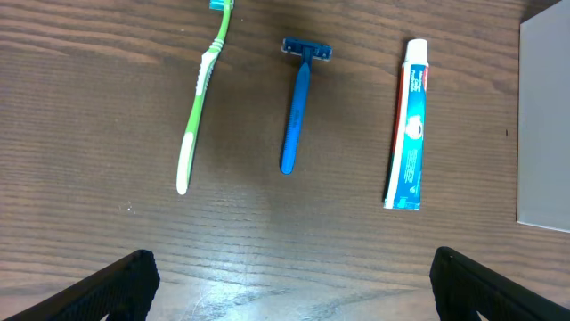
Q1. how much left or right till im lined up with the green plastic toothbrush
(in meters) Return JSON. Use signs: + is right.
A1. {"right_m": -0.081}

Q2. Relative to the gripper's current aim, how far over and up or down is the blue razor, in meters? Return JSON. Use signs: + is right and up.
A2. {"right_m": 0.017, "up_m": 0.050}

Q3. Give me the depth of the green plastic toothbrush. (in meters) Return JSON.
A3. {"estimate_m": 0.228}

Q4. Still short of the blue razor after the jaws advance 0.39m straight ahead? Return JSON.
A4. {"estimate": false}

